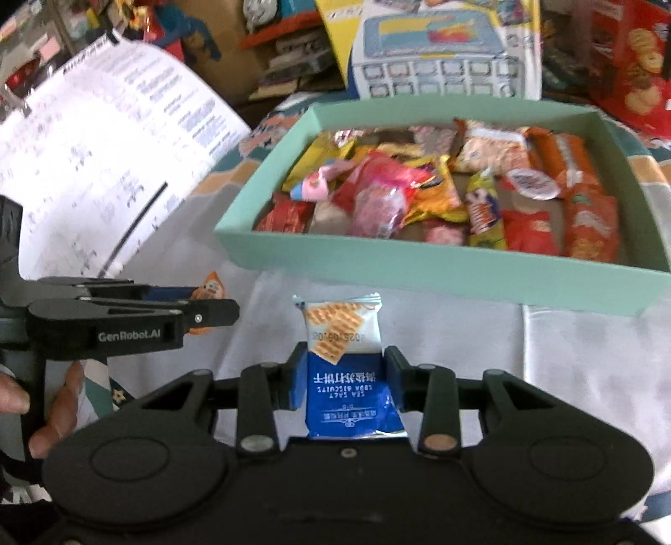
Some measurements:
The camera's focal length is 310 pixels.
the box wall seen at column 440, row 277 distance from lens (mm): 215
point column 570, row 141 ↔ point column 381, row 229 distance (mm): 250
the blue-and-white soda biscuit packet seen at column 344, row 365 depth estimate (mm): 134
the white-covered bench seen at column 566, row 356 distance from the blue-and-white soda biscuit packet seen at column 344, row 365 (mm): 161
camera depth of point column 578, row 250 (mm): 197
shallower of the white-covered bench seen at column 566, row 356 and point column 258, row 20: white-covered bench seen at column 566, row 356
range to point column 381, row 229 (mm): 248
